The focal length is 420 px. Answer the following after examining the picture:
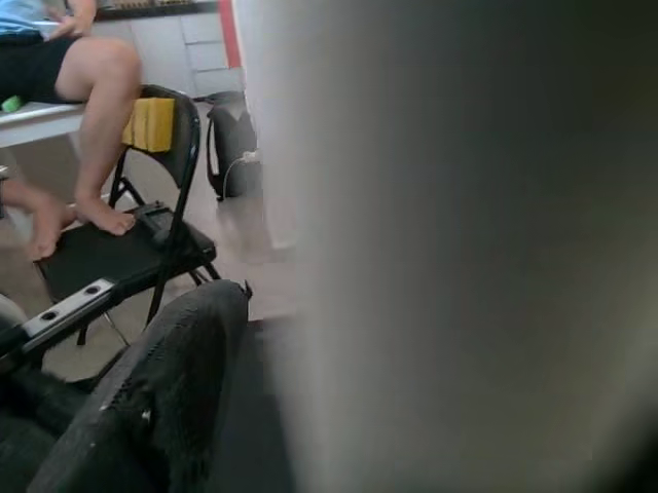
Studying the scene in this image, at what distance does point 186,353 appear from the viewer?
0.241 feet

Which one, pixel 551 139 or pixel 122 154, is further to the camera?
pixel 122 154

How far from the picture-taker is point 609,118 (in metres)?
0.095

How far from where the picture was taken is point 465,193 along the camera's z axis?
0.359 feet

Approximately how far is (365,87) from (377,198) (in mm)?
30

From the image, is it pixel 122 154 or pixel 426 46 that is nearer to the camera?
pixel 426 46

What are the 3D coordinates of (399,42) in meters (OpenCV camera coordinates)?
(0.017, -0.051, 0.105)

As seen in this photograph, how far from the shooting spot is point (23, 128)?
0.943m

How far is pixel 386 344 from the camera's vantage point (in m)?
0.095

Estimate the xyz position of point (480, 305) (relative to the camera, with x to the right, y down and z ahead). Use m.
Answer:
(0.041, 0.018, 0.116)

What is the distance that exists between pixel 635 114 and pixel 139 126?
97.9cm

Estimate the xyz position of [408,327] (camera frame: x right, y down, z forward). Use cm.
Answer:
(1.6, 1.9, 9.1)

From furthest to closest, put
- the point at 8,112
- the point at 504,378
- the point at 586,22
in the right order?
the point at 8,112 > the point at 504,378 > the point at 586,22

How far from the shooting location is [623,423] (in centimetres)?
9.4

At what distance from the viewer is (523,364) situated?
0.288ft

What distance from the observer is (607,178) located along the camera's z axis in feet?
0.326

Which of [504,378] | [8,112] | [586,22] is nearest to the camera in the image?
[586,22]

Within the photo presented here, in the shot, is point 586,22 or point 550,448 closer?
point 586,22

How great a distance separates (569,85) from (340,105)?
65 millimetres

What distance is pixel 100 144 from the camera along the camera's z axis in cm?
93.9

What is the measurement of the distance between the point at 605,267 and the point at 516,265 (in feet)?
0.070

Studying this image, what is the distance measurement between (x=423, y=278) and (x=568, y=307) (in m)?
0.053

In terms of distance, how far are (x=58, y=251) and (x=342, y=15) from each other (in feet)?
3.397
